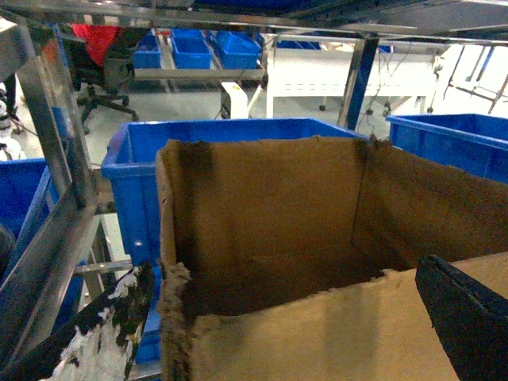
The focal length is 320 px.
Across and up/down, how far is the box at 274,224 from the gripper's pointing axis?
1.2 cm to the right; 21.0 cm down

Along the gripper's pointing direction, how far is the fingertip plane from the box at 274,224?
31.9 cm

